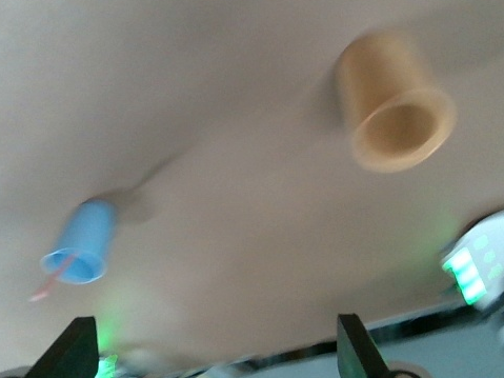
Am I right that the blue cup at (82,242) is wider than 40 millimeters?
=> Yes
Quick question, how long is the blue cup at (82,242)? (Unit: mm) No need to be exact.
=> Around 131 millimeters
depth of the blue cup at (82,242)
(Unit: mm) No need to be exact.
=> Around 564 millimeters
